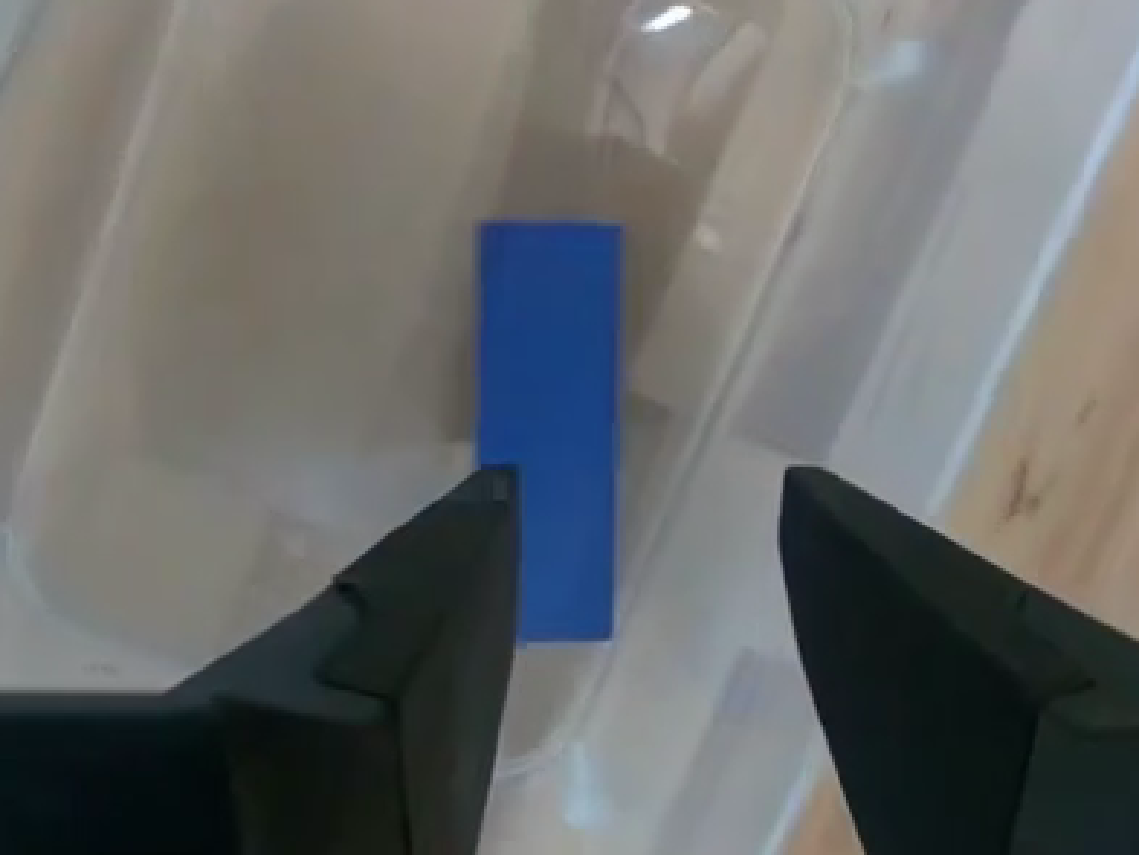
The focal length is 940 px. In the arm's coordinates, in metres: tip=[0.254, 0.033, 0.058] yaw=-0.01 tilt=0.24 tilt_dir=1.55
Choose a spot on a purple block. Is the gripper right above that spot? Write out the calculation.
Purple block: at (549, 427)
Spot straight below the gripper: (632, 405)
Error right in the image ≈ -0.015 m
Error up in the image ≈ 0.000 m
Image right, in the arm's axes = (cos(yaw), sin(yaw)) = (cos(-0.01), sin(-0.01)) = (1.000, -0.010)
Image up, in the arm's axes = (-sin(yaw), cos(yaw)) = (0.010, 1.000)
Move = error right * image right + error up * image up = -0.015 * (1.000, -0.010) + 0.000 * (0.010, 1.000) = (-0.015, 0.000) m
New position = tip + move = (0.254, 0.033) + (-0.015, 0.000) = (0.239, 0.033) m
Length of the move = sqrt((-0.015)^2 + 0.000^2) = 0.015 m
Lined up (within 0.02 m)? 0.015 < 0.02, so yes
